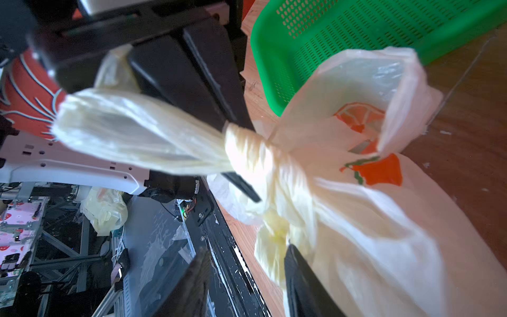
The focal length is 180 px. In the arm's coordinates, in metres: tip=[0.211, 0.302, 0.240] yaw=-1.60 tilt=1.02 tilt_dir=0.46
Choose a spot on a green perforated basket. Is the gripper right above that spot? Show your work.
Green perforated basket: pixel (301, 31)
Where the gripper would land: (342, 242)
Offset right in the image ≈ -0.004 m
Offset up in the image ≈ 0.389 m
Image right, in the arm's axes = (cos(yaw), sin(yaw)) = (cos(-1.60), sin(-1.60)) = (-0.029, -1.000)
Image up, in the arm's axes = (-sin(yaw), cos(yaw)) = (1.000, -0.029)
Move = offset right · image right + offset up · image up = -0.004 · (-0.029, -1.000) + 0.389 · (1.000, -0.029) = (0.389, -0.007) m
Target = tip + move = (0.211, 0.302) + (0.389, -0.007) = (0.600, 0.295) m
Length of the move = √(0.389² + (-0.007)²) = 0.389 m
Lined up (within 0.02 m)? 0.389 ≥ 0.02, so no
